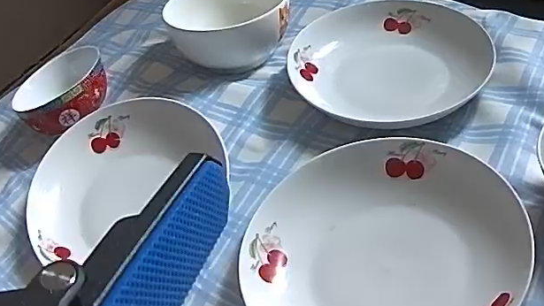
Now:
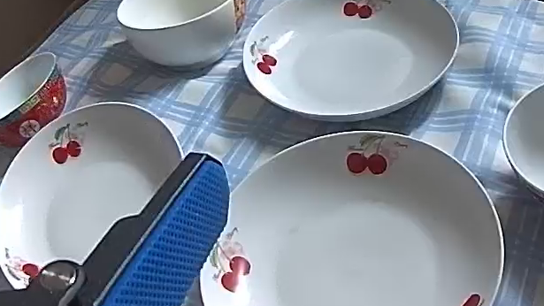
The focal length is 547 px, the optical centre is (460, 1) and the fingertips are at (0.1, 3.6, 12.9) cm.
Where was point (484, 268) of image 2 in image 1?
[514, 269]
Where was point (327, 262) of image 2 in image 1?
[362, 259]
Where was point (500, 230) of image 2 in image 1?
[531, 234]
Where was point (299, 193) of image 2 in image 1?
[338, 193]
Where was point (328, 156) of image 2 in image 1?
[367, 160]
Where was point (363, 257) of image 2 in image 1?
[397, 255]
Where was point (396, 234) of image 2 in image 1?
[430, 236]
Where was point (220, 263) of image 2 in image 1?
[258, 255]
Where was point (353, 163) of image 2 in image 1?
[391, 167]
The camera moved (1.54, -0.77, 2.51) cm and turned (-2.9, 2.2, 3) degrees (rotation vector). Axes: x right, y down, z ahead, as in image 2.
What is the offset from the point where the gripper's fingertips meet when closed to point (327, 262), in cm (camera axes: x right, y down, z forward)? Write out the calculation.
Same point in image 1: (362, 259)
Lens distortion: too large to triangulate
Estimated depth ≈ 31.4 cm
Right of the camera ≈ -8.5 cm
Down from the camera ≈ 16.7 cm
From the fingertips = (right, down, depth) - fingertips = (-8.5, 16.7, 31.4) - (0.1, 3.6, 12.9) = (-8.6, 13.1, 18.5) cm
Between the fingers? no
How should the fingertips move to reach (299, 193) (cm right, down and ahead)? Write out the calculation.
Same point in image 1: (338, 193)
Lens distortion: too large to triangulate
Estimated depth ≈ 35.3 cm
Right of the camera ≈ -11.2 cm
Down from the camera ≈ 13.4 cm
From the fingertips = (right, down, depth) - fingertips = (-11.2, 13.4, 35.3) - (0.1, 3.6, 12.9) = (-11.3, 9.8, 22.4) cm
Between the fingers? no
